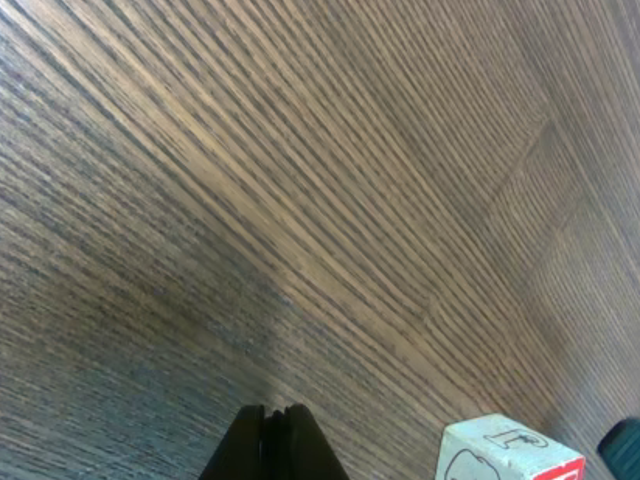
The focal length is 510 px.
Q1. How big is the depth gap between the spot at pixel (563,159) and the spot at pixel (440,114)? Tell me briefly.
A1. by 38 mm

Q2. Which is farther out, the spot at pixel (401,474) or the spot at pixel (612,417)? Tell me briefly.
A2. My answer is the spot at pixel (612,417).

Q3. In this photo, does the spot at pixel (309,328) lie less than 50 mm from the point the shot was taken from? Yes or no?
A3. No

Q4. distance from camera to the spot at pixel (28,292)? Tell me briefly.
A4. About 85 mm from the camera.

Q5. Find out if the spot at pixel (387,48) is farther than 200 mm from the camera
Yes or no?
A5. No

